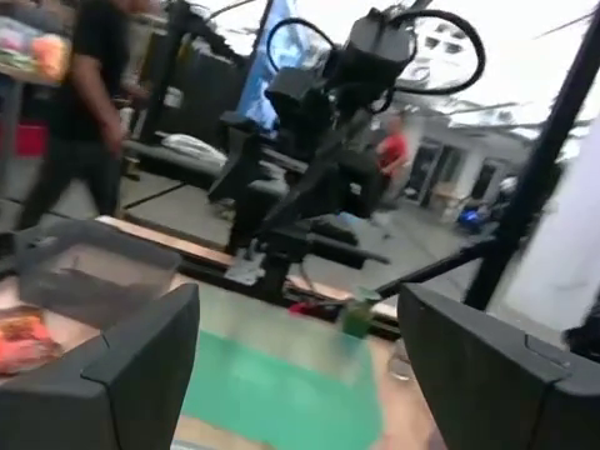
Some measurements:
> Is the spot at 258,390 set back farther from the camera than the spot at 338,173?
Yep
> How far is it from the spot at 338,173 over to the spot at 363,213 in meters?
Approximately 0.049 metres
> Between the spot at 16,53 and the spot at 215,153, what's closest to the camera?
The spot at 215,153
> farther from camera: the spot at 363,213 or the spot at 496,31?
The spot at 496,31
